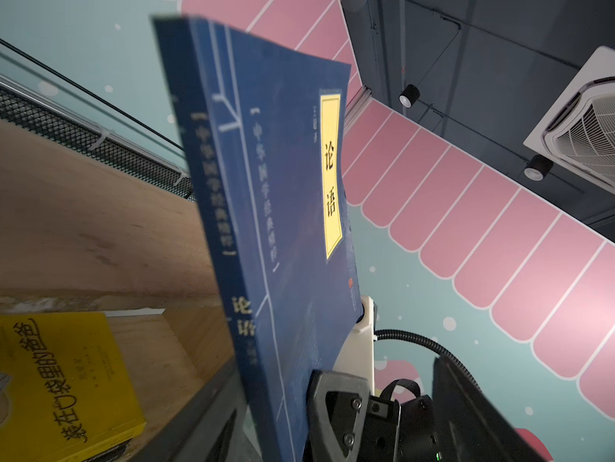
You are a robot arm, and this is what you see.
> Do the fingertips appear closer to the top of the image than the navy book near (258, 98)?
No.
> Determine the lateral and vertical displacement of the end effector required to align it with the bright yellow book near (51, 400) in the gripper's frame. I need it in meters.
Shift 0.265 meters to the left and 0.155 meters down.
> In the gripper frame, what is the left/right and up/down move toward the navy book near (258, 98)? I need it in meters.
To center the navy book near (258, 98) on the tool axis, the gripper moves 0.022 meters to the left and 0.084 meters up.
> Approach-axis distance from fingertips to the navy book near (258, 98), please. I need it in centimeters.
It's 2.0 centimeters.
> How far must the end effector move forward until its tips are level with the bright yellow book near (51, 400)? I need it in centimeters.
Around 8.7 centimeters forward.
